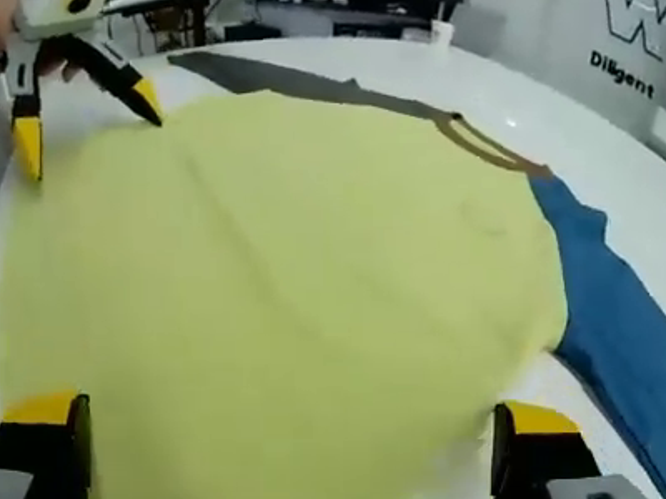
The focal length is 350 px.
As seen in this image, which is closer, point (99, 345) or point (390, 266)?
point (99, 345)

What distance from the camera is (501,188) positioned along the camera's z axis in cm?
26.4

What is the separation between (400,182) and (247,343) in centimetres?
16.4

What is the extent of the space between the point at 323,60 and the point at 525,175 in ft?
1.316

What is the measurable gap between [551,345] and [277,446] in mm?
141

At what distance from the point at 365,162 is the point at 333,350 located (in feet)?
0.543

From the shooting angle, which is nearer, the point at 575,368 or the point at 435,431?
the point at 435,431

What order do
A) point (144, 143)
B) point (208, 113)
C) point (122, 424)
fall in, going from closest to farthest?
point (122, 424) → point (144, 143) → point (208, 113)

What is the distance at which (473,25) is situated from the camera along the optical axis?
200.4 centimetres

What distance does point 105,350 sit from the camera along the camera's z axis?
0.411 ft

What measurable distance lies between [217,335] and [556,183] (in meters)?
0.319

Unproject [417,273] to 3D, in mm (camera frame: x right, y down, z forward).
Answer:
(45, 13, 185)

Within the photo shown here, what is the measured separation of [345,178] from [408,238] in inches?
2.73

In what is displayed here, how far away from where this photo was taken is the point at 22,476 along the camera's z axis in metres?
0.045

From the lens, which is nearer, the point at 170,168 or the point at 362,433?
the point at 362,433

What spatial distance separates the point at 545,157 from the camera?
35.3cm

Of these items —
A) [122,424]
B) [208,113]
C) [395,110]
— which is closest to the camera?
[122,424]

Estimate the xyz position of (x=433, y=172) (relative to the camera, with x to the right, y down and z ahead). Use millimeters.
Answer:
(81, -60, 268)

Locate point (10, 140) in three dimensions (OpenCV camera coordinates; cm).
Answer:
(-36.2, -12.7, 26.3)

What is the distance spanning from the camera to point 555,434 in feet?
0.262

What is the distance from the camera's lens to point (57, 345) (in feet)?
0.395

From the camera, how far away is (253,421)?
117mm

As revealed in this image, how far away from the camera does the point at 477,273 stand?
0.189 m
